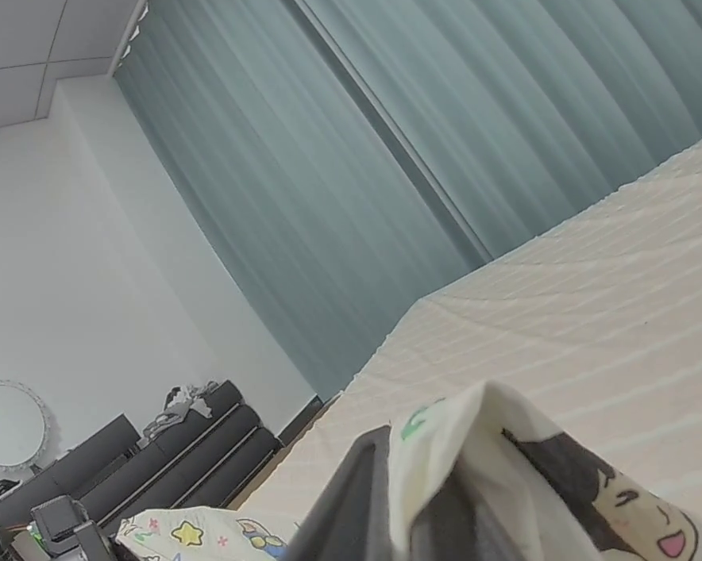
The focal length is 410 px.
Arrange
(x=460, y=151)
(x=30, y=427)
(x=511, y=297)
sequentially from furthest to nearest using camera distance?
(x=30, y=427) → (x=460, y=151) → (x=511, y=297)

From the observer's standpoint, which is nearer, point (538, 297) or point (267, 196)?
point (538, 297)

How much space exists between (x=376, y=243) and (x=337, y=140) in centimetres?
53.7

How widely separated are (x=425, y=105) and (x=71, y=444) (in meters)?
2.572

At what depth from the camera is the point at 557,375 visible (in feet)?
1.933

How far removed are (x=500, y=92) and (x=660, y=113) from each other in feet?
2.024

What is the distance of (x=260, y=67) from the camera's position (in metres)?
1.961

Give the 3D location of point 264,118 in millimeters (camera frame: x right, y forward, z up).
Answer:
(-478, 2079, 853)

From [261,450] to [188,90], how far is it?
2230 mm

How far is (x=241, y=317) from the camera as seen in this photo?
8.809 feet

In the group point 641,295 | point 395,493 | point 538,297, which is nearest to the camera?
point 395,493

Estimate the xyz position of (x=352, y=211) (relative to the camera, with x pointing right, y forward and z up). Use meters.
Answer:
(0.008, 2.015, 0.338)

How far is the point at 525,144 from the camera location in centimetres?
146.8

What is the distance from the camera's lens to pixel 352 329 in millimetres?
2338

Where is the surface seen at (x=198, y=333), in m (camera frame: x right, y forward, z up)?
(-0.932, 2.473, -0.337)

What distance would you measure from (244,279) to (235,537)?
8.217 ft

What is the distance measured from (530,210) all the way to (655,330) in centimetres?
117.7

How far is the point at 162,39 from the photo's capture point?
228.2 cm

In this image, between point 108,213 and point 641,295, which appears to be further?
point 108,213

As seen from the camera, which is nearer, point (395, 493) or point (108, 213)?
point (395, 493)

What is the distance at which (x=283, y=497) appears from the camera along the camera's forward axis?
850 mm

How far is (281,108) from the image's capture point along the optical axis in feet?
6.544

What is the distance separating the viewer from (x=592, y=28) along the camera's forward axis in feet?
3.772
